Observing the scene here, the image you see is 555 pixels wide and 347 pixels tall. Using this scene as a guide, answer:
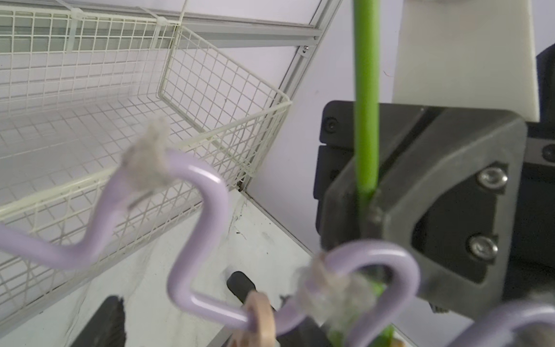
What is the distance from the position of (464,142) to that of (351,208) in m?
0.046

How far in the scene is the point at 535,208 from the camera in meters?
0.137

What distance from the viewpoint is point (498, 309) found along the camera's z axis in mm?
121

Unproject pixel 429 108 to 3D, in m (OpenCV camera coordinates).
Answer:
(0.055, -0.024, 0.135)

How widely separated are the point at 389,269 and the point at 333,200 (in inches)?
0.76

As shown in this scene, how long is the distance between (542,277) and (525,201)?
0.077 ft

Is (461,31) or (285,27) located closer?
(461,31)

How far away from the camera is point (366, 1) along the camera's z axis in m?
0.064

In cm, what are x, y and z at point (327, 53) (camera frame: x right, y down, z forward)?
(10.1, -24.0, 70.2)

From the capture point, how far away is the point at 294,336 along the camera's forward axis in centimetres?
8.9

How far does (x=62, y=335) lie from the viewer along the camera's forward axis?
1.347 ft

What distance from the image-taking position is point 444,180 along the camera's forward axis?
102mm

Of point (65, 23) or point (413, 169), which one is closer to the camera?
point (413, 169)

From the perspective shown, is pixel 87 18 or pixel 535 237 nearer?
pixel 535 237

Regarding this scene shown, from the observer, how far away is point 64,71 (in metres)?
0.251

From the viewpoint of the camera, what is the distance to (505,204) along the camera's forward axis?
12.4cm

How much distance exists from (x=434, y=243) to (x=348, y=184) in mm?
59

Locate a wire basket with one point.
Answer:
(50, 96)
